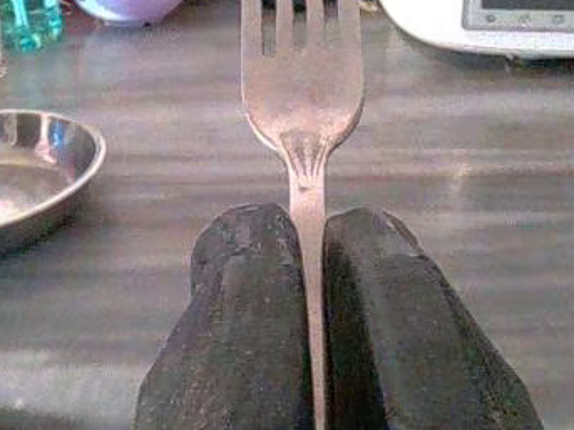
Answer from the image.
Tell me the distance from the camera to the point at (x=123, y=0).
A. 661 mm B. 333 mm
A
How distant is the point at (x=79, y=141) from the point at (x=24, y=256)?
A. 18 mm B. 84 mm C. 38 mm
B
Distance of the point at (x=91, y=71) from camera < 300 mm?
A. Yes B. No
B
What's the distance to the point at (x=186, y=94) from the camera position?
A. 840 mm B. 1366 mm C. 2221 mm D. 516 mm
D
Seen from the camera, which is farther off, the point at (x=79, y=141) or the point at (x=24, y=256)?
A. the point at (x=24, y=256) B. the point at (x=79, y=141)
B
